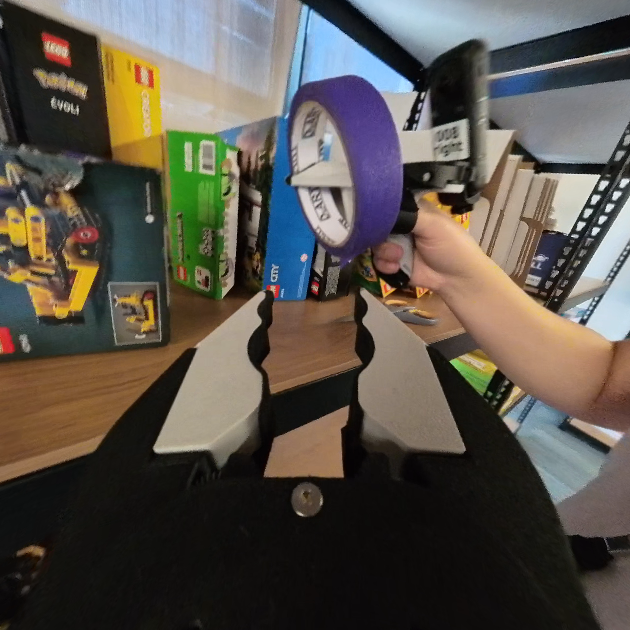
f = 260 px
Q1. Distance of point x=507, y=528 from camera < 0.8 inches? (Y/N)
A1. N.

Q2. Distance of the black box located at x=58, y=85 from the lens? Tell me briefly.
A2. Roughly 11.3 inches.

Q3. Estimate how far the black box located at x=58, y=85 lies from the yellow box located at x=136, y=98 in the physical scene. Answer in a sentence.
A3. That's roughly 3.0 inches.

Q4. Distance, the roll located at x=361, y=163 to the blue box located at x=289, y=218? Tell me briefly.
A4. ~9.0 inches

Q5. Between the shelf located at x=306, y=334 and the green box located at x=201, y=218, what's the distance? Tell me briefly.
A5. About 7.7 inches, straight-line.

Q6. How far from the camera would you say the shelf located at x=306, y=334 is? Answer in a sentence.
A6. Its depth is about 12.2 inches.

